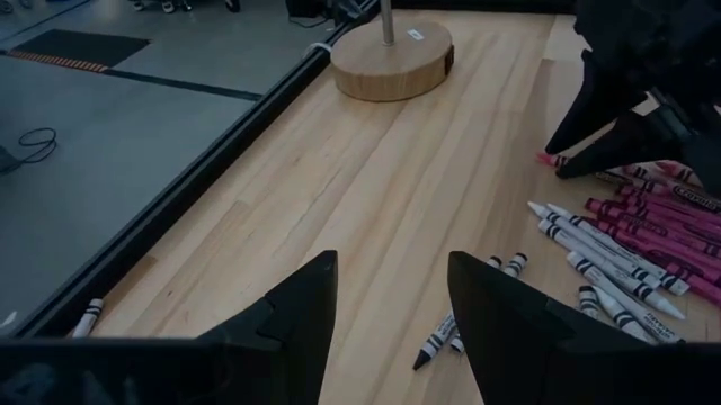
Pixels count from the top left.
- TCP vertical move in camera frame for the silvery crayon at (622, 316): Down
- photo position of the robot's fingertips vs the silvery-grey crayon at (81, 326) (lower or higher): Higher
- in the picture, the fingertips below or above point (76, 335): Above
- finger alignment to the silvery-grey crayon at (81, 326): Left by 208mm, then down by 111mm
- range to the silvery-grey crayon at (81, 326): 253mm
